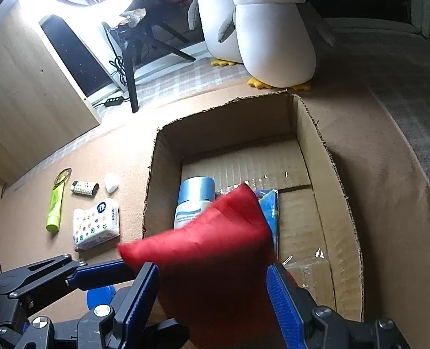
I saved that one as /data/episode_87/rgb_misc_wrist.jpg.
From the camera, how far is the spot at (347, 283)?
approx. 13.5 cm
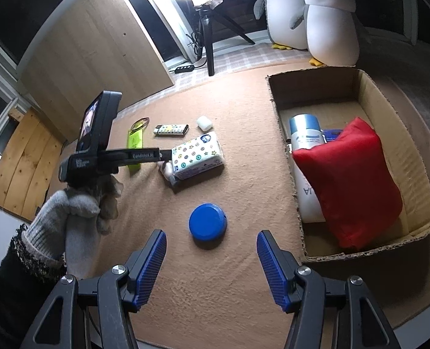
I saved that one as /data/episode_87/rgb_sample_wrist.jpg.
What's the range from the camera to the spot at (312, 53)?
approx. 30.1 cm
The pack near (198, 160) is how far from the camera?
approx. 26.6 cm
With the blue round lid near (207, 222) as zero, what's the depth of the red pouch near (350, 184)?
approx. -9.4 cm
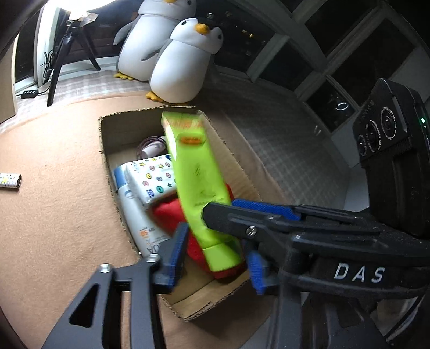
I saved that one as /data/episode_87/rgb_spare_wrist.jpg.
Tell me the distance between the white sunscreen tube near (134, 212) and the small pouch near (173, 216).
approx. 5.1 cm
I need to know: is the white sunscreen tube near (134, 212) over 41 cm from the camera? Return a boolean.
false
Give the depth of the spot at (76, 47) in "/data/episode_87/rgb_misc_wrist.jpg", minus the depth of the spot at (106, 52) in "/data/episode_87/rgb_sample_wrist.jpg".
6.1 cm
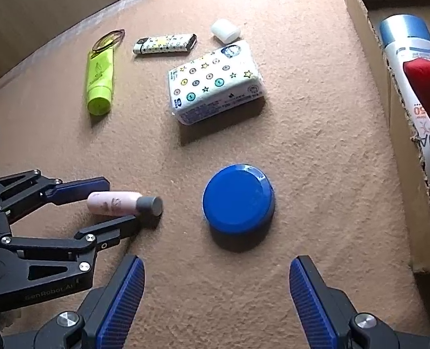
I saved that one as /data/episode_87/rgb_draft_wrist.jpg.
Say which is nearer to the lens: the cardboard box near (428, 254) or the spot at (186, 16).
the cardboard box near (428, 254)
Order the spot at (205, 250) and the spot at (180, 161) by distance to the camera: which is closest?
the spot at (205, 250)
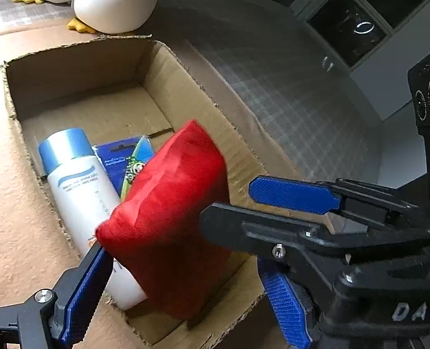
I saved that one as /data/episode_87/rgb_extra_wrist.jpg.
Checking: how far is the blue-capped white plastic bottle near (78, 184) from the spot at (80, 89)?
approx. 12.5 cm
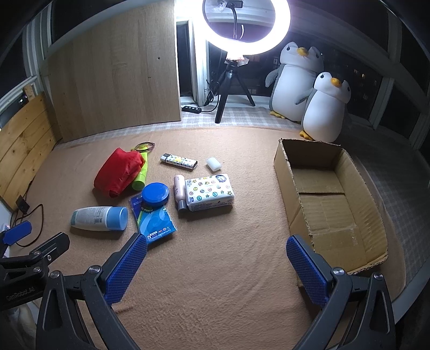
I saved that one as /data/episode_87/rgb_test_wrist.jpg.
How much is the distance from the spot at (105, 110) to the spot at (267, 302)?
approx. 65.1 cm
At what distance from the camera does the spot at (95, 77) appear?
approx. 34.1 cm
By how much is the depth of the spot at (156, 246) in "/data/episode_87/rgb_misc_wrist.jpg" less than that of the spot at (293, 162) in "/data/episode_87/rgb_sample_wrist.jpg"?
7.0 cm
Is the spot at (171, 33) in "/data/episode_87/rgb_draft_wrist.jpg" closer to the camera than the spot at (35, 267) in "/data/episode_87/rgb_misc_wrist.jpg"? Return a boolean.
false
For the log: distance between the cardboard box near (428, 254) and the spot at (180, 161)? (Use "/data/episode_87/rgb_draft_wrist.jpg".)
approx. 19.3 cm
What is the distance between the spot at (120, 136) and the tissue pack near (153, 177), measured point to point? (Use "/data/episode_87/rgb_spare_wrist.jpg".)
approx. 11.4 cm
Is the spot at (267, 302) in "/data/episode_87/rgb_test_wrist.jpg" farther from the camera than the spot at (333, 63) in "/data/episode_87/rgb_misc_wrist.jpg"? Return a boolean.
false
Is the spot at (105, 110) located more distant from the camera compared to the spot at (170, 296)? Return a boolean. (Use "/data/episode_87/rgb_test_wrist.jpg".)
true
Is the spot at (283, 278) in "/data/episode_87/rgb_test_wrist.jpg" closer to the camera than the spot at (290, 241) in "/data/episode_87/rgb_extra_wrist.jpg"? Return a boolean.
false
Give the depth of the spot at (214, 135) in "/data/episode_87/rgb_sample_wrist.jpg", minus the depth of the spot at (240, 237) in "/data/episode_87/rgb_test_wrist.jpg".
3.9 cm
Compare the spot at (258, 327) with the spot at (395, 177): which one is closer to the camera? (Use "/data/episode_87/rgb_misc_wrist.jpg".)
the spot at (258, 327)
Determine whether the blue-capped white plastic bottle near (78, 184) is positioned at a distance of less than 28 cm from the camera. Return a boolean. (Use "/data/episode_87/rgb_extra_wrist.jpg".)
true
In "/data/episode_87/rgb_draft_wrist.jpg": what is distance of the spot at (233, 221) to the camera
approx. 19.6 cm
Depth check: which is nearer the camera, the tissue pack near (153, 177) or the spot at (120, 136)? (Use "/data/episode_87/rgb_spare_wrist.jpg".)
the tissue pack near (153, 177)
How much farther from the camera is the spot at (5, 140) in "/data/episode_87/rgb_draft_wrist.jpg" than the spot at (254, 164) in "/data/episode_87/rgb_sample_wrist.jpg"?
15.7 cm
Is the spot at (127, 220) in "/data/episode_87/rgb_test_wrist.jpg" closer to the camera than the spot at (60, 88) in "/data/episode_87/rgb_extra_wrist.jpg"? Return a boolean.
false
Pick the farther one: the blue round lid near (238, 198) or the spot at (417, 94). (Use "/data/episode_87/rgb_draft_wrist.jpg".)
the blue round lid near (238, 198)
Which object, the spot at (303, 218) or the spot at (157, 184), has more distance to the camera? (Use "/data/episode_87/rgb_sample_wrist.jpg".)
the spot at (157, 184)
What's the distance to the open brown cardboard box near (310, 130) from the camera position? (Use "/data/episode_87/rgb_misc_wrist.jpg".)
approx. 21.0 cm
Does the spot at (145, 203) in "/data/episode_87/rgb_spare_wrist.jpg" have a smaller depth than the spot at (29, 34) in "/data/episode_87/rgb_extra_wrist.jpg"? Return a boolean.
true
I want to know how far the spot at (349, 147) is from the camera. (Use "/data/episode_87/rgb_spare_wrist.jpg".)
approx. 101.1 cm
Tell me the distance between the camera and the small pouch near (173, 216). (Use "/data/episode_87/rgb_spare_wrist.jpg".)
approx. 16.0 cm
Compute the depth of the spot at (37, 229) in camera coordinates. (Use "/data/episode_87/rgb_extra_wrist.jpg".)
approx. 16.0 cm
